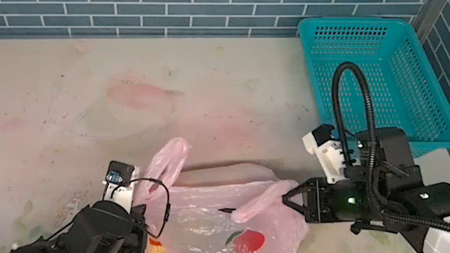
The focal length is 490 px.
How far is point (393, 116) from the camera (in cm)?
109.4
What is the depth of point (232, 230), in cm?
77.4
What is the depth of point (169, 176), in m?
0.779
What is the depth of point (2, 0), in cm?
119.2
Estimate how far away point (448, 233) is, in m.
0.531
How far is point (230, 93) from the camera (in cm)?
114.5
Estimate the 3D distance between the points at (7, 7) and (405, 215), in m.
0.978
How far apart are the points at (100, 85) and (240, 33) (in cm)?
38.9
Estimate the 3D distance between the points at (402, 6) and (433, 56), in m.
0.148
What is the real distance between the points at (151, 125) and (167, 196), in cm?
38.9
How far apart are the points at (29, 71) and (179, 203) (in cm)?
56.1
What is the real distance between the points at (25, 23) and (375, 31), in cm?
85.8
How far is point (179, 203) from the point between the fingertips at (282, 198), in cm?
17.1
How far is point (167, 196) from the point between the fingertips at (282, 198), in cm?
23.0
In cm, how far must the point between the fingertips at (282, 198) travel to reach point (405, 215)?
24.8
